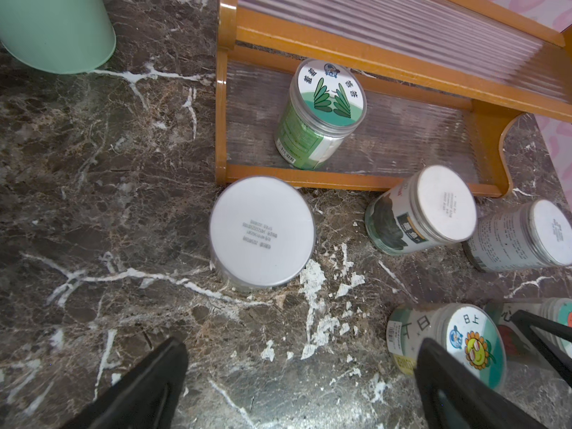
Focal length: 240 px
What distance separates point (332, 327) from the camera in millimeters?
281
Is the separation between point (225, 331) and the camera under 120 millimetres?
no
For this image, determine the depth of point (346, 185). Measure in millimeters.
315
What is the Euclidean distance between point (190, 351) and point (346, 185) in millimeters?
247
